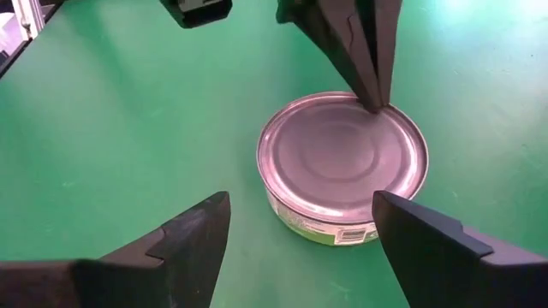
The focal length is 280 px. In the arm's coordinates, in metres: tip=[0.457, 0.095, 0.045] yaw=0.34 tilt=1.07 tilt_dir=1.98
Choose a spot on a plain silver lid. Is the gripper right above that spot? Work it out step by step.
Plain silver lid: pixel (343, 158)
Where the gripper would land: (307, 219)
Gap right in the picture ≈ 0.019 m
Gap up in the picture ≈ 0.028 m
Picture right, in the arm's axes = (cos(yaw), sin(yaw)) = (cos(0.34), sin(0.34)) = (0.943, 0.333)
Picture up, in the arm's axes = (-sin(yaw), cos(yaw)) = (-0.333, 0.943)
Move = gap right × picture right + gap up × picture up = 0.019 × (0.943, 0.333) + 0.028 × (-0.333, 0.943) = (0.009, 0.033) m
Goal = tip + move = (0.457, 0.095) + (0.009, 0.033) = (0.466, 0.128) m
Distance to move = √(0.009² + 0.033²) = 0.034 m
Lined up (within 0.02 m)? 0.034 ≥ 0.02, so no
